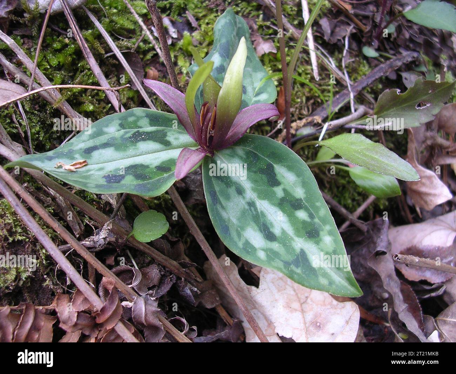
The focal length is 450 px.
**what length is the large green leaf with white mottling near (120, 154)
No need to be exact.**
76 mm.

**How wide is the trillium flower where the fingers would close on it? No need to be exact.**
59 mm.

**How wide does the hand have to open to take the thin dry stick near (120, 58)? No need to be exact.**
3 mm.

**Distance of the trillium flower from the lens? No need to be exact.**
183 mm.

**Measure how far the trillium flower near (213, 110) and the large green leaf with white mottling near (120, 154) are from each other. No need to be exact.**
41 mm.

